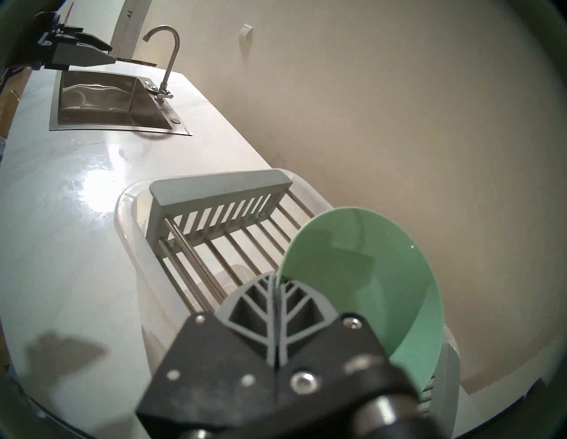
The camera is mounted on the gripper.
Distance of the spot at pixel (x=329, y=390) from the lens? 5 cm.
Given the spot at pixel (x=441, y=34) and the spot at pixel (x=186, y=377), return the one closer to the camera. The spot at pixel (x=186, y=377).
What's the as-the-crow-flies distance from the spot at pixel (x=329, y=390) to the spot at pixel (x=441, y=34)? 108 cm.
